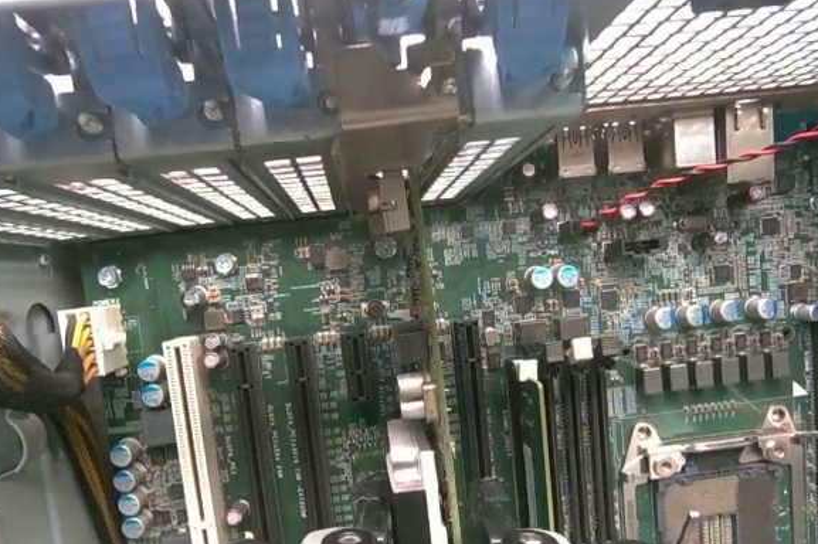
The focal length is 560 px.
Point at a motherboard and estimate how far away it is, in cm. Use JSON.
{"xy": [607, 380], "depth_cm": 21.7}
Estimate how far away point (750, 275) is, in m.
0.22
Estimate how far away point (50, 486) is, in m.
0.18
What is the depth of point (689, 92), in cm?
16.9
